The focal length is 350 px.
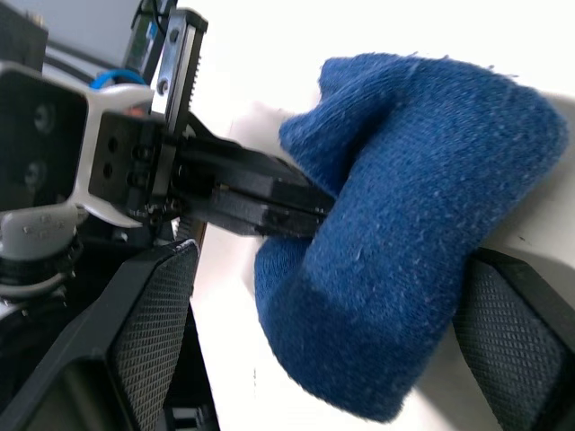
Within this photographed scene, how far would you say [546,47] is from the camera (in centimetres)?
8.7

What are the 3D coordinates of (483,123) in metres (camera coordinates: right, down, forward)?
(0.040, -0.018, 0.070)

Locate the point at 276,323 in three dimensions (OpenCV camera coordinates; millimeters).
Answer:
(-3, 29, 94)

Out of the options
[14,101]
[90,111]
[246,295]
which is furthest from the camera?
[246,295]

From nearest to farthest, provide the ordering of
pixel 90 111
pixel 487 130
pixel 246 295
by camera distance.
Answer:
pixel 487 130, pixel 90 111, pixel 246 295

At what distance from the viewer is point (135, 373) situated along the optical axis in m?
0.063

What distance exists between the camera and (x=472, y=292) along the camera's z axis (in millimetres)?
78

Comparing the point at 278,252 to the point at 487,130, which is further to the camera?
the point at 278,252

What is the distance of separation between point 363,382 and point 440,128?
5.8 centimetres

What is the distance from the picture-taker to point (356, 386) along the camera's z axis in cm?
7.9

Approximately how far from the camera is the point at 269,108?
20.9 centimetres

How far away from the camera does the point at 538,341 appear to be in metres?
0.061

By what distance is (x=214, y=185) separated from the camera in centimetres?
13.1

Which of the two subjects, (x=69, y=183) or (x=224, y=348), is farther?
(x=224, y=348)

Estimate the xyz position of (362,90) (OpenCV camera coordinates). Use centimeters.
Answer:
(1.7, -2.8, 8.0)

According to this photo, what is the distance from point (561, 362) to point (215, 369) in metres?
0.183

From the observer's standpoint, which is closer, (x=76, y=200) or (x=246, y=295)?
(x=76, y=200)

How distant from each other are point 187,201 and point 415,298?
9.5cm

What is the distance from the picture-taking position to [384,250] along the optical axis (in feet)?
0.252

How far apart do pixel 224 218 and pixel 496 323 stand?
0.302ft

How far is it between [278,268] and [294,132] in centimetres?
4.5

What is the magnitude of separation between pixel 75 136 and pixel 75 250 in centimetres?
21.1

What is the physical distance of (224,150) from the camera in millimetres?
133
